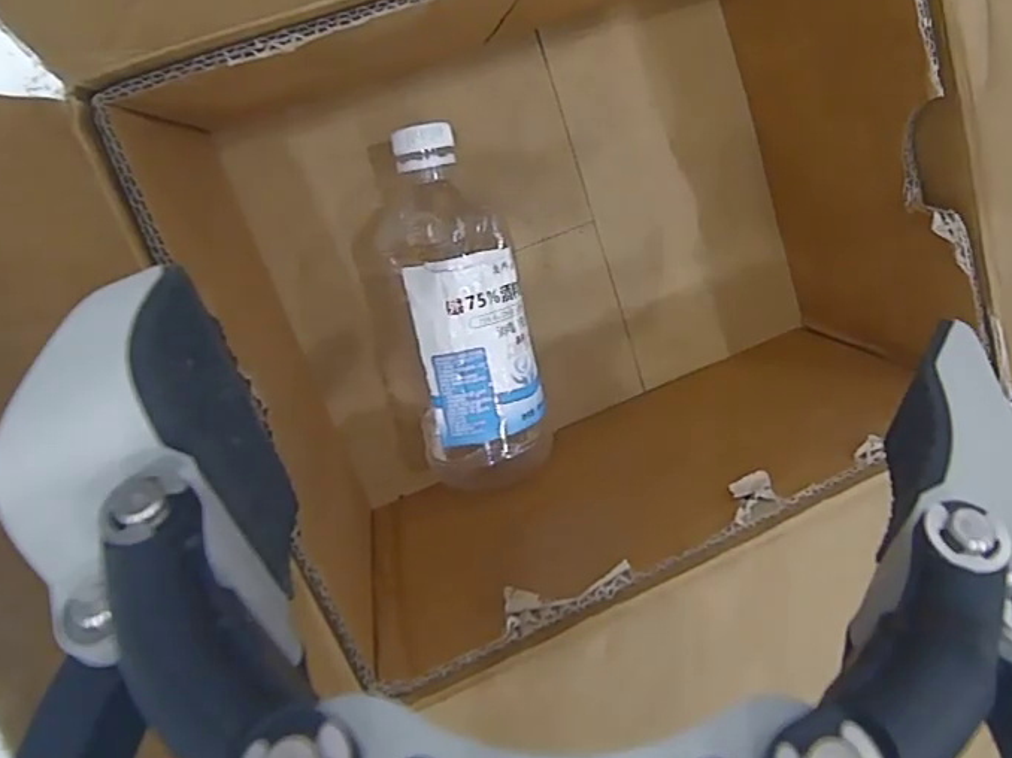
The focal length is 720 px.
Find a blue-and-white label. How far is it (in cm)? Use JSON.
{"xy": [466, 303], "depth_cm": 33.9}
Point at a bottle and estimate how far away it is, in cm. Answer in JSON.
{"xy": [485, 434], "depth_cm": 35.0}
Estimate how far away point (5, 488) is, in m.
0.08
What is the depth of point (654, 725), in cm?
26.1
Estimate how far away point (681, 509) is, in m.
0.32
